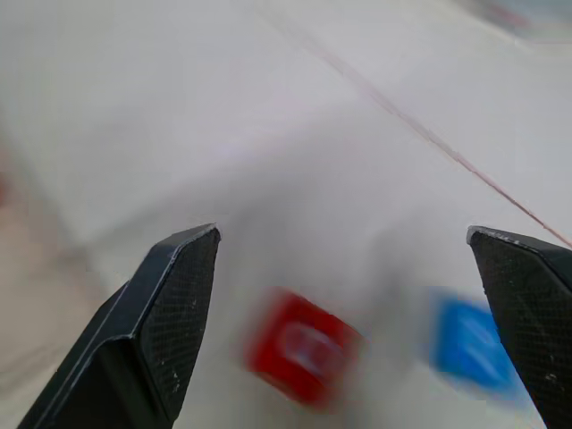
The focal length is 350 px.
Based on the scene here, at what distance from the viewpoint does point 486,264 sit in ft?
0.309

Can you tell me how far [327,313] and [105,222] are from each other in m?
0.096

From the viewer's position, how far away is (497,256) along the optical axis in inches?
3.44

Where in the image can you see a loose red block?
(304, 351)

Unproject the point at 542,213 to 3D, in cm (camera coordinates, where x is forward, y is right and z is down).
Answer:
(18.0, 13.5, -0.1)

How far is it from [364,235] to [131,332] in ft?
0.370

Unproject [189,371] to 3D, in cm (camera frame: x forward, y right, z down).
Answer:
(7.8, -2.1, 3.5)

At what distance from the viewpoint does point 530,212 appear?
0.179m

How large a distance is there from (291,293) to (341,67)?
0.524 feet

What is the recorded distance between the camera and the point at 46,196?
0.481 feet

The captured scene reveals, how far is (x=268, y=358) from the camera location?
104 millimetres

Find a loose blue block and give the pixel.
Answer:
(469,343)

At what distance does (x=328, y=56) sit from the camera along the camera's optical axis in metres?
0.226

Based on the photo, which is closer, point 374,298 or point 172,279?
point 172,279

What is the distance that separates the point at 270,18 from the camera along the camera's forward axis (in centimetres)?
24.0

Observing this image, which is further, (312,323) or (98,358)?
(312,323)

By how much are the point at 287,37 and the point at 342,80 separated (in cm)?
5.1

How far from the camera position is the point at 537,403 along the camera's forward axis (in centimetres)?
7.0

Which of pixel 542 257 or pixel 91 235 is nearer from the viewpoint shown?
pixel 542 257
